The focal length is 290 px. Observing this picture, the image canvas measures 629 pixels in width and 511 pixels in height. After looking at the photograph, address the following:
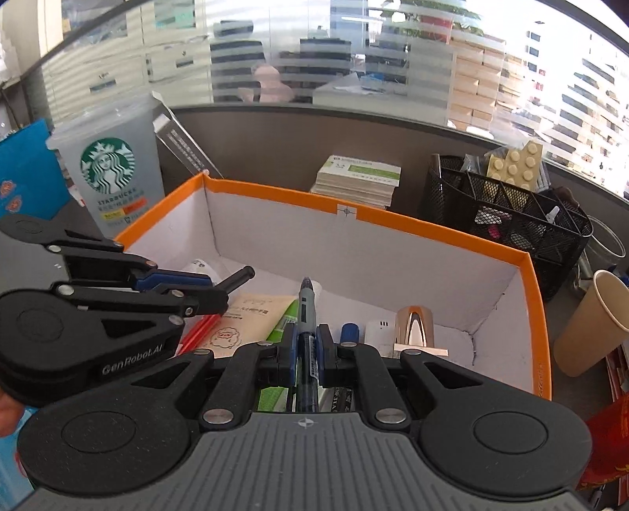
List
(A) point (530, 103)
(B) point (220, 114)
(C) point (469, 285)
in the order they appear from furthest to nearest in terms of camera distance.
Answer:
(B) point (220, 114) → (A) point (530, 103) → (C) point (469, 285)

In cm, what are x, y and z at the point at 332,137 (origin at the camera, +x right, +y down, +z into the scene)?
(3.7, -15.6, 34.7)

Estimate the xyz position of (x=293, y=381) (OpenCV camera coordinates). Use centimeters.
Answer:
(-0.3, 3.9, 9.0)

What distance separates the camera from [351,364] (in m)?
0.092

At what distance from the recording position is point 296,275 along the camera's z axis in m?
0.284

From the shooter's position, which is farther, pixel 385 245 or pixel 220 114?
pixel 220 114

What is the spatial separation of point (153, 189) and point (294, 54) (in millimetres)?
252

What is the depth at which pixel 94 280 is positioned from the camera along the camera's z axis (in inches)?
5.20

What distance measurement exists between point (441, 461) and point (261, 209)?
230 millimetres

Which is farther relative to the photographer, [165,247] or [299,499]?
[165,247]

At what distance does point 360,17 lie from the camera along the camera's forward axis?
0.792 feet

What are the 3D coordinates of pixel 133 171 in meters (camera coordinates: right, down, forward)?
(-0.207, -0.109, 0.302)

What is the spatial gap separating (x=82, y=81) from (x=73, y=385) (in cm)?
80.4

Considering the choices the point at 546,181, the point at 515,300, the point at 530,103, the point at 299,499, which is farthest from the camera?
the point at 546,181

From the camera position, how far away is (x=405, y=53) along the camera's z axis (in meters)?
0.255

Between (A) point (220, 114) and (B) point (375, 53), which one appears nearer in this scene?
(B) point (375, 53)

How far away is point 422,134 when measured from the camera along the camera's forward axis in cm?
30.4

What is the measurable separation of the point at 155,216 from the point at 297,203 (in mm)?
117

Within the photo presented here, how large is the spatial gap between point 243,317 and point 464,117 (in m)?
0.322

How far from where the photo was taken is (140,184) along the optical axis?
32.2cm

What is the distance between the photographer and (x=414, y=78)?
0.891ft

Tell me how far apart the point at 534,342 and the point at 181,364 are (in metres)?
0.178

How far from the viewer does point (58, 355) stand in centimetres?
6.2
